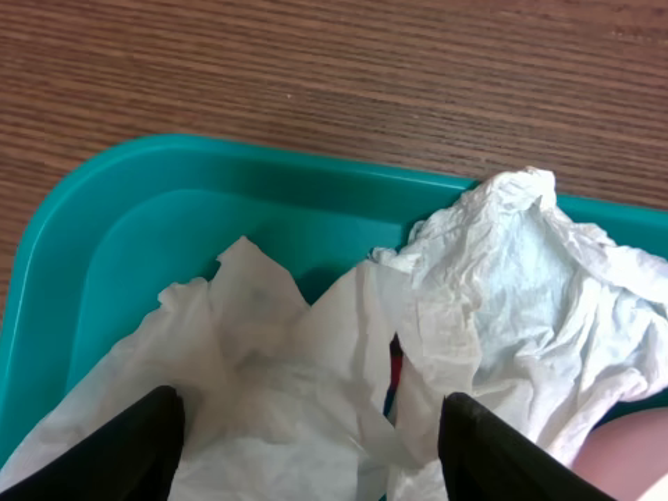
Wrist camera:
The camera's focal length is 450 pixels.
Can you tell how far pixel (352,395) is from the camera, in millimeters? 107 mm
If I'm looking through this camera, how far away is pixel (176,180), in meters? 0.144 m
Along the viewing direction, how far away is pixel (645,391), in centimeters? 11.7 cm
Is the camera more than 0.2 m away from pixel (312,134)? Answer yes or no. no
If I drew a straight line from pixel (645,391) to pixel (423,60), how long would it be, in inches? 4.6 in
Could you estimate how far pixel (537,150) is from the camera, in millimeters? 152 mm
